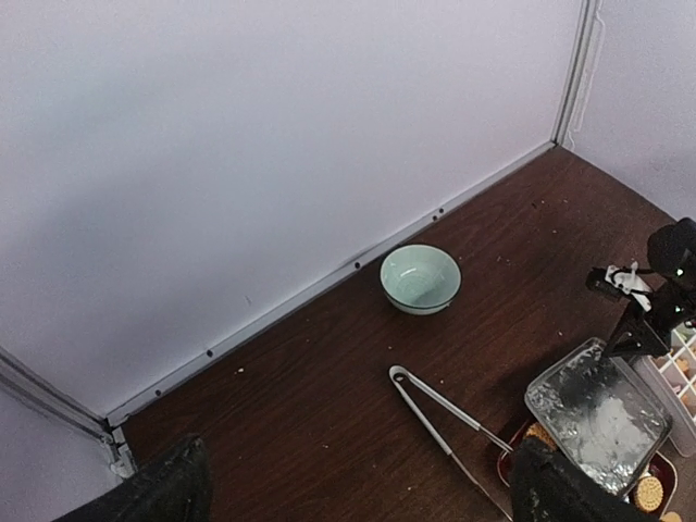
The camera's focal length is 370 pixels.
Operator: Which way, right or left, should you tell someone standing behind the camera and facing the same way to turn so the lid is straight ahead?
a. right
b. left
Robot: a.
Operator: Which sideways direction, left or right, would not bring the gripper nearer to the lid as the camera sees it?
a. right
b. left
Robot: b.
